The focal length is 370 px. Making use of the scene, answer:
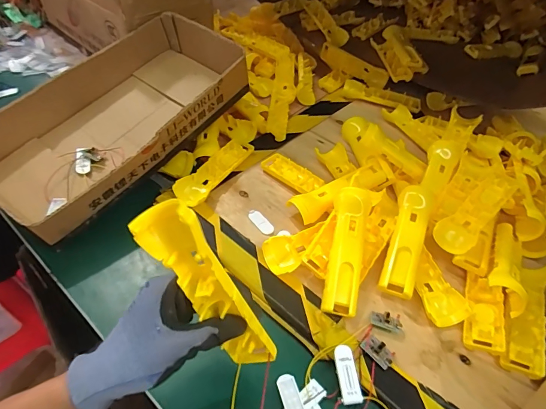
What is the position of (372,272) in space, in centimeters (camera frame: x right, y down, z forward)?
(13.2, 9.0, 49.5)

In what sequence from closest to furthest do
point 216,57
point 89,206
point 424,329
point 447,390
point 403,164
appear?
1. point 447,390
2. point 424,329
3. point 89,206
4. point 403,164
5. point 216,57

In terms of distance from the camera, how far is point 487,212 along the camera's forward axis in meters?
0.51

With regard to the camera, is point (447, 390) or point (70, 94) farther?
point (70, 94)

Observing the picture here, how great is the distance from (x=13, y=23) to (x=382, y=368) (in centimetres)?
113.5

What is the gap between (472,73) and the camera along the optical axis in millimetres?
843

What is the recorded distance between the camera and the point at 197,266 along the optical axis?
29.9 cm

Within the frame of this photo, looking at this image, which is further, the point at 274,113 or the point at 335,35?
the point at 335,35

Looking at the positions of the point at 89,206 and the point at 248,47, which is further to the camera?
the point at 248,47

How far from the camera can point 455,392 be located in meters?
0.40

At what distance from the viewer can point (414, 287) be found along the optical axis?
0.46m

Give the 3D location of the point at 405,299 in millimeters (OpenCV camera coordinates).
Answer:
(162, 117, 457)

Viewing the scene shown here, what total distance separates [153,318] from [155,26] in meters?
0.59

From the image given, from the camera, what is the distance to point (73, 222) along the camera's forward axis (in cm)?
49.1

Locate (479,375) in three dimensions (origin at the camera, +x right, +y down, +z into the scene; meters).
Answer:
(0.230, 0.190, 0.415)

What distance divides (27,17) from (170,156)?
703mm

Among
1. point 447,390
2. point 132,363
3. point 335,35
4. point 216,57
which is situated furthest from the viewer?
point 335,35

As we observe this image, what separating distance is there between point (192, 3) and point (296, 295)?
59.9 cm

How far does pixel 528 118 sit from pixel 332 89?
429 millimetres

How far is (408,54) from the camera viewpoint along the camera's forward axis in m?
0.81

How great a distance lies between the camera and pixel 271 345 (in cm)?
31.6

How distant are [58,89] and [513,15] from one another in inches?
44.75

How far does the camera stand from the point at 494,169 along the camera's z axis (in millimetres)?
580
